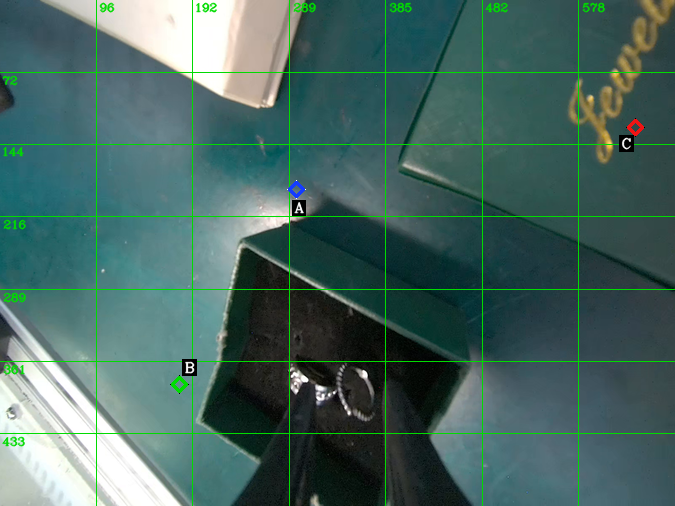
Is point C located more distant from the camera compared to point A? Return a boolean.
False

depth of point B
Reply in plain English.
Roughly 7 in from the viewpoint.

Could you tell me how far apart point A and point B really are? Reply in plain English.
About 5 in, straight-line.

